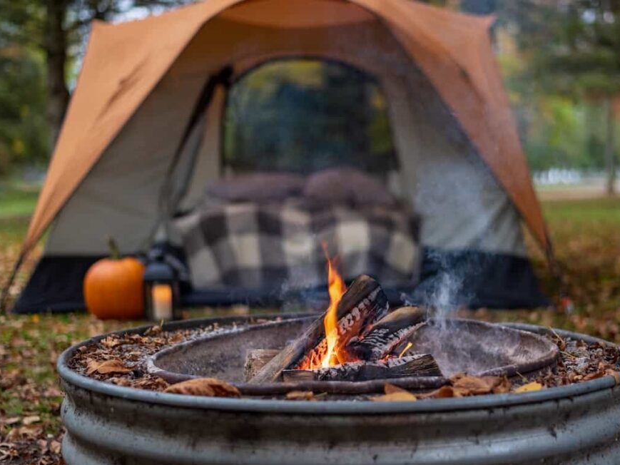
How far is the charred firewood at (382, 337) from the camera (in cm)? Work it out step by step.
Edges: (355, 357), (424, 308)
Physical size ~ 26.3 cm
Apparent size = sqrt((424 - 355)**2 + (357 - 308)**2) = 85 px
Focal length ~ 850 px
Depth = focal length * physical size / apparent size = 850 * 26.3 / 85 = 263.0 cm
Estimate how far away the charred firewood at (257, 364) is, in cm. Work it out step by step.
Edges: (245, 380), (277, 349)
Physical size ~ 14.3 cm
Apparent size = sqrt((277 - 245)**2 + (380 - 349)**2) = 45 px
Depth = focal length * physical size / apparent size = 850 * 14.3 / 45 = 270.1 cm
